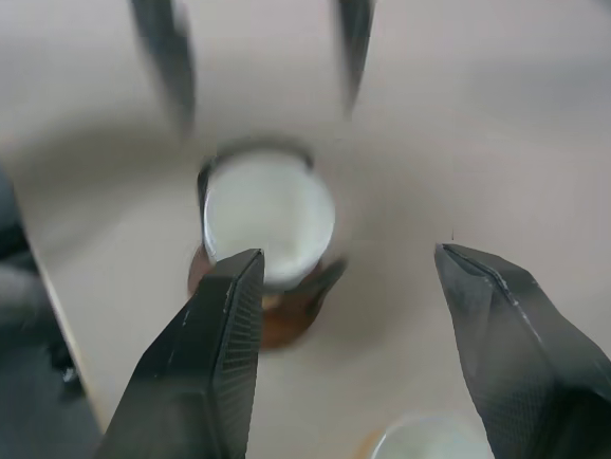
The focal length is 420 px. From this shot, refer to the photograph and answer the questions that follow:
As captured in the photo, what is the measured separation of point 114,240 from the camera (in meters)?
0.32

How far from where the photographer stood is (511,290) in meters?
0.07

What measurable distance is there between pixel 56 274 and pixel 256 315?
0.922 feet

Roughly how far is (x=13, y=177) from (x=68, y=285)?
4.11 inches

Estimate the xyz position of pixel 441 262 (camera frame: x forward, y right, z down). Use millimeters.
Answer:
(97, 32, 8)

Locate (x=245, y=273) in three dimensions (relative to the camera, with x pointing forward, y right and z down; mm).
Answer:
(80, -11, 8)

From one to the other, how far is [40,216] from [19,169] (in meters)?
0.05

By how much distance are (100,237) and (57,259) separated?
33 mm

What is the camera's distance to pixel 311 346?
31.3cm

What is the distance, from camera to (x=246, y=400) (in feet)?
0.24

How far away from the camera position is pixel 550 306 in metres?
0.07

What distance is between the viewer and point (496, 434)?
2.84 inches

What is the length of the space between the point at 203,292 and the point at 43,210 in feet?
1.02

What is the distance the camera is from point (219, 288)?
7.5cm

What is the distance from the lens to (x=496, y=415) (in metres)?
0.07

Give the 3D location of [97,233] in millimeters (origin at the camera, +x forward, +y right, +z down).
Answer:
(324, -160, 3)

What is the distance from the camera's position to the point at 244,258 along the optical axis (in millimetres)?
89
